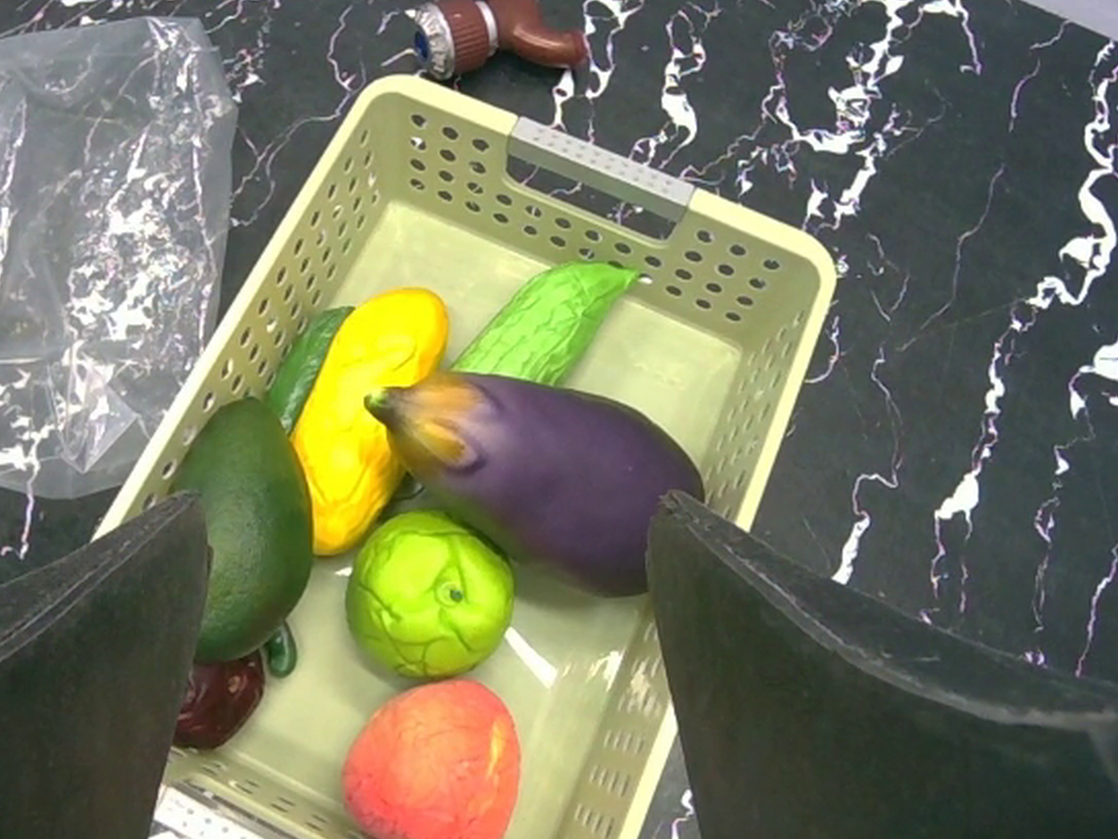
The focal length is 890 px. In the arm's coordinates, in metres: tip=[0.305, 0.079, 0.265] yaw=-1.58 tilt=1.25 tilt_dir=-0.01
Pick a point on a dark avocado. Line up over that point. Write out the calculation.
Dark avocado: pixel (253, 517)
Where the gripper would land: (422, 636)
Offset right in the picture ~ -0.058 m
Offset up in the picture ~ 0.038 m
Picture right, in the arm's axes = (cos(yaw), sin(yaw)) = (cos(-1.58), sin(-1.58)) = (-0.009, -1.000)
Picture up, in the arm's axes = (-sin(yaw), cos(yaw)) = (1.000, -0.009)
Move = offset right * picture right + offset up * picture up = -0.058 * (-0.009, -1.000) + 0.038 * (1.000, -0.009) = (0.039, 0.058) m
Target = tip + move = (0.305, 0.079) + (0.039, 0.058) = (0.344, 0.137) m
Length of the move = sqrt(0.039**2 + 0.058**2) = 0.070 m
Lined up to begin with (within 0.02 m)? 0.070 >= 0.02, so no
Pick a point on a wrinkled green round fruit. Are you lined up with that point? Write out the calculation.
Wrinkled green round fruit: pixel (428, 591)
Where the gripper would land: (422, 636)
Offset right in the picture ~ 0.003 m
Offset up in the picture ~ 0.016 m
Picture right, in the arm's axes = (cos(yaw), sin(yaw)) = (cos(-1.58), sin(-1.58)) = (-0.009, -1.000)
Picture up, in the arm's axes = (-sin(yaw), cos(yaw)) = (1.000, -0.009)
Move = offset right * picture right + offset up * picture up = 0.003 * (-0.009, -1.000) + 0.016 * (1.000, -0.009) = (0.016, -0.003) m
Target = tip + move = (0.305, 0.079) + (0.016, -0.003) = (0.321, 0.076) m
Length of the move = sqrt(0.016**2 + (-0.003)**2) = 0.016 m
Lined up (within 0.02 m)? 0.016 < 0.02, so yes
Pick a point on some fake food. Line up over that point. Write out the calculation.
Fake food: pixel (543, 467)
Where the gripper would land: (422, 636)
Offset right in the picture ~ 0.043 m
Offset up in the picture ~ 0.052 m
Picture right, in the arm's axes = (cos(yaw), sin(yaw)) = (cos(-1.58), sin(-1.58)) = (-0.009, -1.000)
Picture up, in the arm's axes = (-sin(yaw), cos(yaw)) = (1.000, -0.009)
Move = offset right * picture right + offset up * picture up = 0.043 * (-0.009, -1.000) + 0.052 * (1.000, -0.009) = (0.052, -0.043) m
Target = tip + move = (0.305, 0.079) + (0.052, -0.043) = (0.357, 0.036) m
Length of the move = sqrt(0.052**2 + (-0.043)**2) = 0.067 m
Lined up to begin with (within 0.02 m)? 0.067 >= 0.02, so no
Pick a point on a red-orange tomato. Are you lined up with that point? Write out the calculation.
Red-orange tomato: pixel (440, 770)
Where the gripper would land: (422, 636)
Offset right in the picture ~ 0.007 m
Offset up in the picture ~ -0.045 m
Picture right, in the arm's axes = (cos(yaw), sin(yaw)) = (cos(-1.58), sin(-1.58)) = (-0.009, -1.000)
Picture up, in the arm's axes = (-sin(yaw), cos(yaw)) = (1.000, -0.009)
Move = offset right * picture right + offset up * picture up = 0.007 * (-0.009, -1.000) + (-0.045) * (1.000, -0.009) = (-0.045, -0.007) m
Target = tip + move = (0.305, 0.079) + (-0.045, -0.007) = (0.260, 0.072) m
Length of the move = sqrt((-0.045)**2 + (-0.007)**2) = 0.046 m
Lined up (within 0.02 m)? 0.046 >= 0.02, so no
